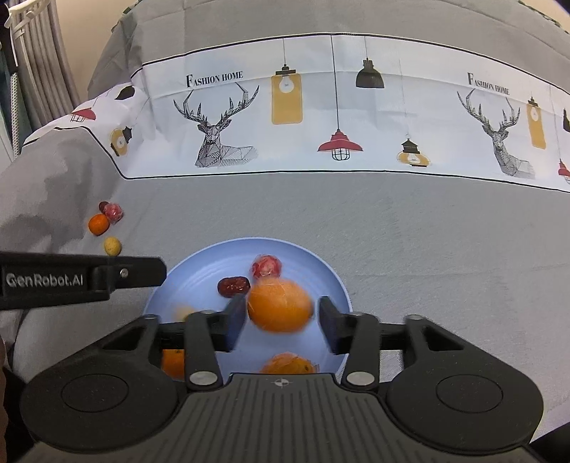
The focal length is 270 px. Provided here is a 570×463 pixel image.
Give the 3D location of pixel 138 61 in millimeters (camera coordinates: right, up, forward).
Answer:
(-349, 425, 469)

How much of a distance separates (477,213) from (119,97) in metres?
0.756

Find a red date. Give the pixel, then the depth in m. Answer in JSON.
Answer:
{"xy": [232, 286], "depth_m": 0.260}

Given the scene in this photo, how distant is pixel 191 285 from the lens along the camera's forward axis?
0.908 feet

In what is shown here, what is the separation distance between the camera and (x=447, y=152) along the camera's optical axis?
0.427 m

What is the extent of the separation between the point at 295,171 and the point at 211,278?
0.775ft

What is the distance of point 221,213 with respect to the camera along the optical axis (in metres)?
0.371

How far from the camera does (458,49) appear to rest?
369 mm

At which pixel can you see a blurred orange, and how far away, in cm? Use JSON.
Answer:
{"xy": [279, 306], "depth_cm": 12.8}

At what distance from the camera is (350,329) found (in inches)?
3.61

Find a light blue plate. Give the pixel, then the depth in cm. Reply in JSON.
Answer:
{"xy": [320, 263], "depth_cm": 26.5}

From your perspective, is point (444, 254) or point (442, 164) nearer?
point (444, 254)

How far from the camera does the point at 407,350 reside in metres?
0.073

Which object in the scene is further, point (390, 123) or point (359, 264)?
point (390, 123)

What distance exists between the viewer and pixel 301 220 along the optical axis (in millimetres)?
348

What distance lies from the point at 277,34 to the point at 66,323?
0.613 m

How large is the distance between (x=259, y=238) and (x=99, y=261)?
201mm

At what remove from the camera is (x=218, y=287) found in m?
0.266

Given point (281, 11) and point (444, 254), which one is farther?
point (281, 11)

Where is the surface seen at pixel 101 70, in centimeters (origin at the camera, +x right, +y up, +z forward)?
(-52.4, 48.5, 52.2)

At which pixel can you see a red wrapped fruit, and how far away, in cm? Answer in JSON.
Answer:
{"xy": [266, 266], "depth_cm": 26.0}
